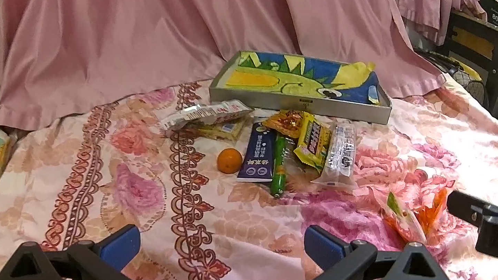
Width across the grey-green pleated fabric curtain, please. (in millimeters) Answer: Not in frame
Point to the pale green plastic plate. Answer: Not in this picture
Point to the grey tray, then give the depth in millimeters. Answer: [300, 104], 434 millimetres
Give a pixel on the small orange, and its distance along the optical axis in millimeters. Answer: [229, 159], 335 millimetres
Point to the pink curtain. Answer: [158, 10]
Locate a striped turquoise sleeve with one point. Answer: Not in the image
